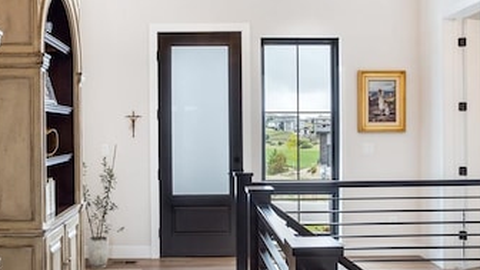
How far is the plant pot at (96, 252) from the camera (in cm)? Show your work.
Endpoints: (97, 237), (97, 268)
True size ≈ 29.6 cm
Apparent size = 268 - 237 = 31 px
Focal length ≈ 570 px
Distance = focal length × true size / apparent size = 570 × 29.6 / 31 = 544.3 cm
